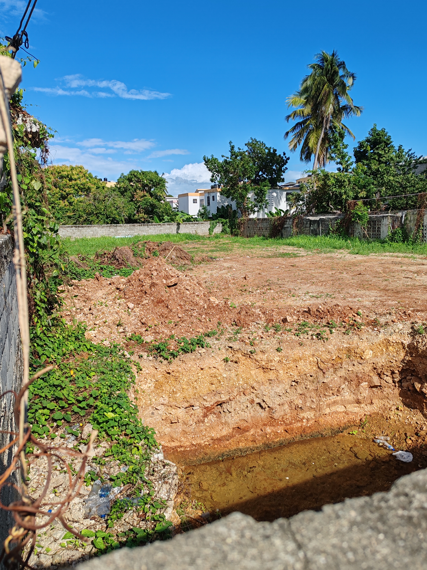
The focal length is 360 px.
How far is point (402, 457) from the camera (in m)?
5.129
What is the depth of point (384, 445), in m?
5.391
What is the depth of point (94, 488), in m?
3.643
